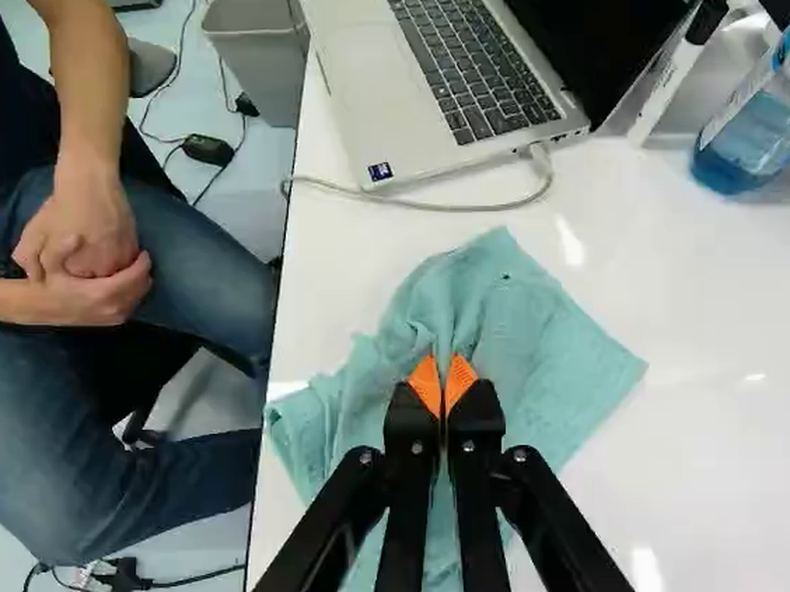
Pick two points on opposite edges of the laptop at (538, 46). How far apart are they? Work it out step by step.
Physical size: about 30.3 cm
Endpoints: (330, 89), (685, 16)
Size in the image = sqrt((685 - 330)^2 + (89 - 16)^2) = 362 px
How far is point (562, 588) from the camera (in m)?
0.094
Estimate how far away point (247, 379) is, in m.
1.003
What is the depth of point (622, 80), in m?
0.284
